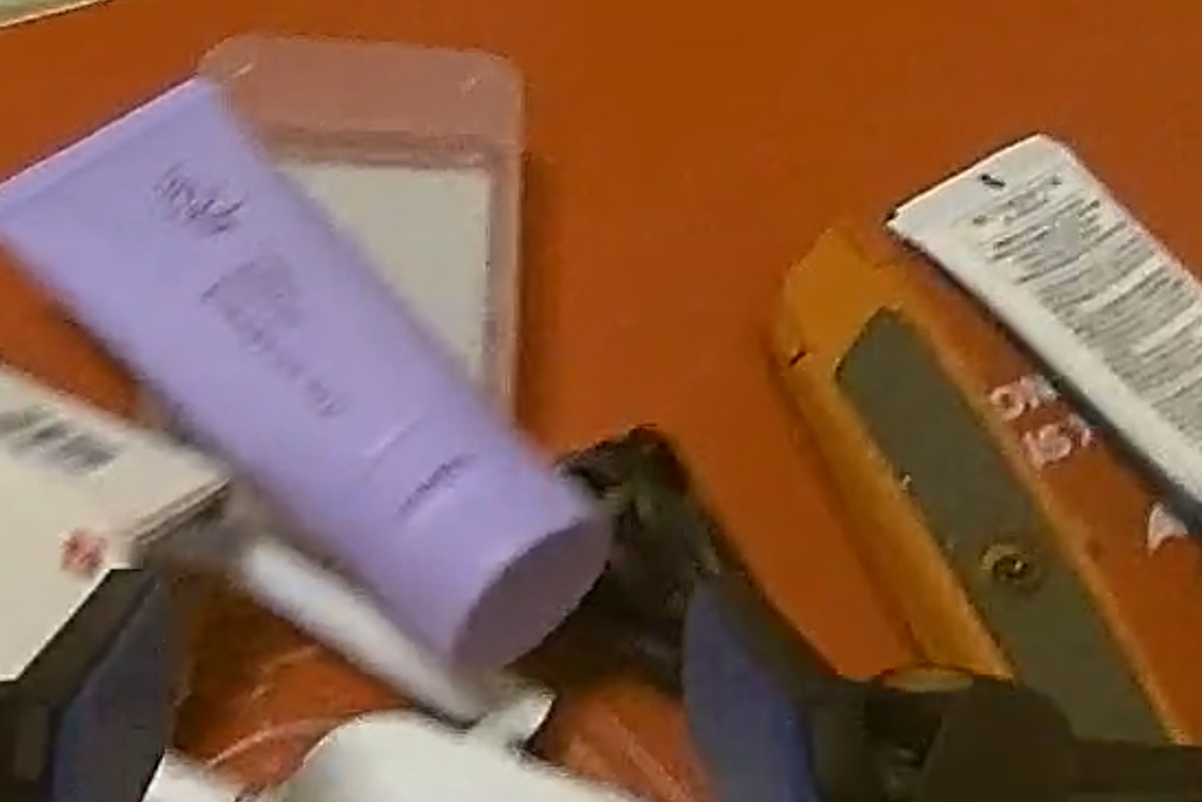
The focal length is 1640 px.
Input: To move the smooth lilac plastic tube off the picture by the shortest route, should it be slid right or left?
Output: Left.
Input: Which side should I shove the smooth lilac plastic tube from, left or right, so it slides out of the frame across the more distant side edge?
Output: Left.
